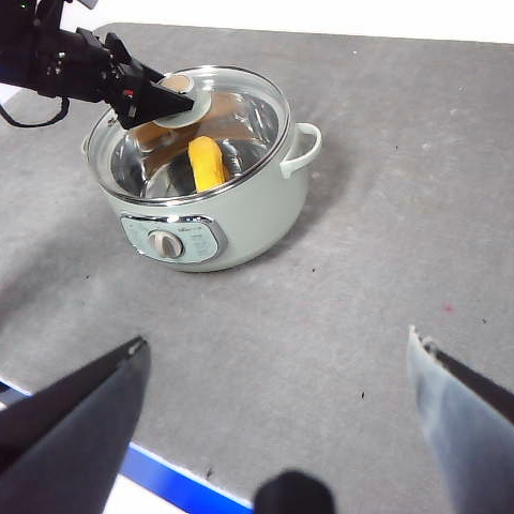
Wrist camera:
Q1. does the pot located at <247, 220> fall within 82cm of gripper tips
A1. yes

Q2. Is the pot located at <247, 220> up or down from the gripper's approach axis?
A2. down

